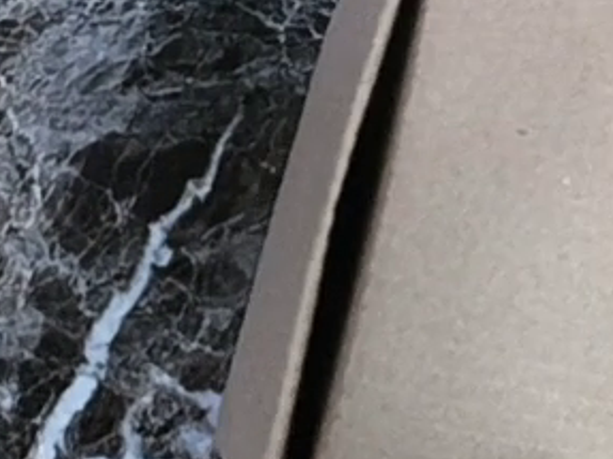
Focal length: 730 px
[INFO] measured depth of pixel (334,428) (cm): 9.5
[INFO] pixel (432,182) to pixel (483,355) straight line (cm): 2.5
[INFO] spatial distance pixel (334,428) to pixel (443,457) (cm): 1.6
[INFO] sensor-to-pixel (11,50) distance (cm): 15.9
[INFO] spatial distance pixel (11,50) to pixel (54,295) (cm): 5.8
